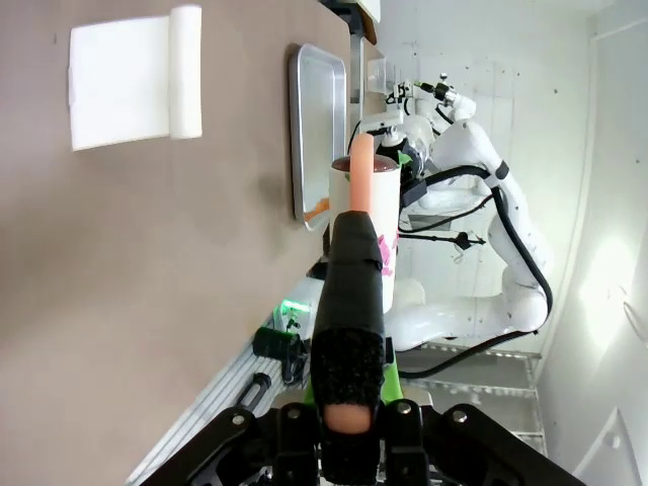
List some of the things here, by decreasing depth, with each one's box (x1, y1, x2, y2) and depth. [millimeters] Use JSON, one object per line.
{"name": "clear plastic container", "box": [367, 58, 389, 94], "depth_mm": 1826}
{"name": "silver metal tray", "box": [290, 44, 346, 231], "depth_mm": 730}
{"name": "white paper roll", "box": [169, 5, 202, 139], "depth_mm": 232}
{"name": "white cylindrical container", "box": [329, 155, 400, 313], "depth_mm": 181}

